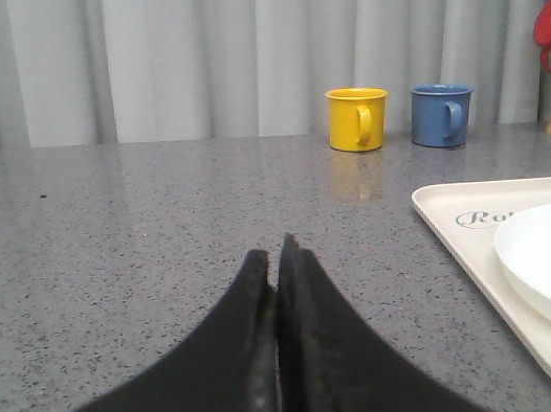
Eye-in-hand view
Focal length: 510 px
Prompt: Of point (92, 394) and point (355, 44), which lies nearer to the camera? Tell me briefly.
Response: Going with point (92, 394).

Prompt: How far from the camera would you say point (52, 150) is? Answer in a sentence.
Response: Its depth is about 71.8 cm.

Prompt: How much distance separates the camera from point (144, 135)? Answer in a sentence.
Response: I'd say 71.8 cm.

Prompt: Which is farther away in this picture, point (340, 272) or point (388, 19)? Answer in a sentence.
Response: The farther one is point (388, 19).

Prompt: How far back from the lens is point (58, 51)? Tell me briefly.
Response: 67.3 cm.

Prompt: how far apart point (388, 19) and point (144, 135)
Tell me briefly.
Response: Roughly 37.2 cm in a straight line.

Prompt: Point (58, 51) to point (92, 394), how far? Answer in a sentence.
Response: They're about 55.0 cm apart.

